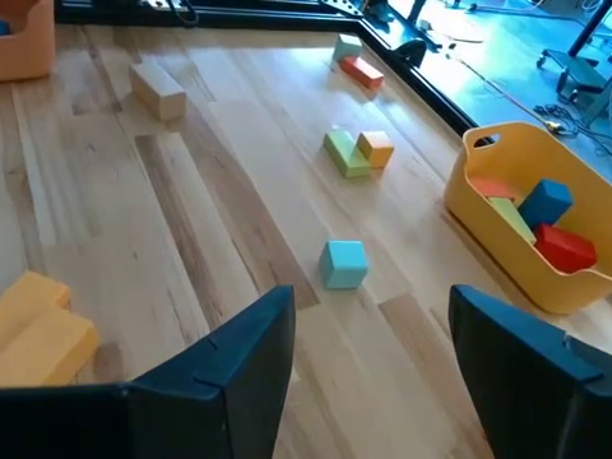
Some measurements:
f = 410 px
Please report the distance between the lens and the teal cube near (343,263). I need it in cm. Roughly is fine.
The range from the camera to the teal cube near (343,263) is 33cm.
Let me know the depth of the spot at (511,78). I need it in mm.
Seen from the camera, the spot at (511,78) lies at a depth of 2819mm.
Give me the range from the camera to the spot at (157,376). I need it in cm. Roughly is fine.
The estimated depth of the spot at (157,376) from the camera is 6cm.
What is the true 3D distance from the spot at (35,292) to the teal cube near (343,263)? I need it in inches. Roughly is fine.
The straight-line distance between the spot at (35,292) and the teal cube near (343,263) is 8in.
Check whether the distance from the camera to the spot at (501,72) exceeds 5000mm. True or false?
False.
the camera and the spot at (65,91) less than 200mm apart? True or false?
False.
